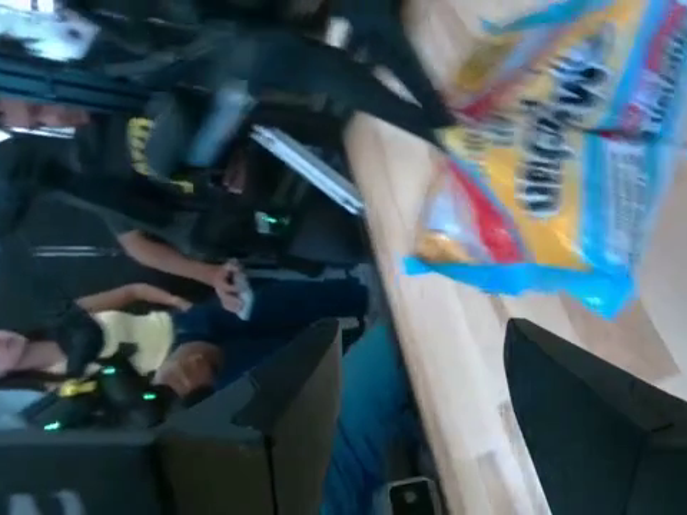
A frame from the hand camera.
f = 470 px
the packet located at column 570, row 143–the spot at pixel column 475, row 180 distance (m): 0.036
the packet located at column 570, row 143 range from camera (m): 0.156
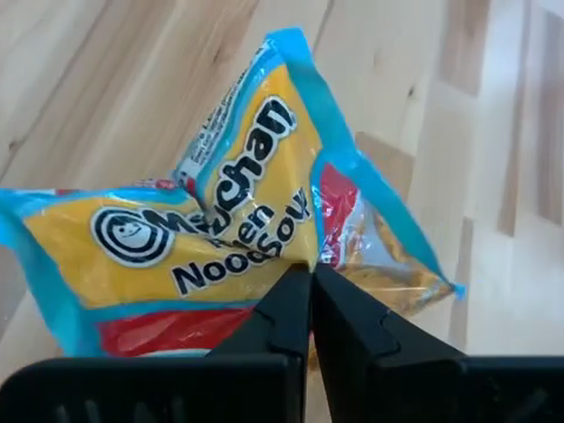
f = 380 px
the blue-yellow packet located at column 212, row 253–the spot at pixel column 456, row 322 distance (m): 0.185
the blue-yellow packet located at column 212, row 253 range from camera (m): 0.112
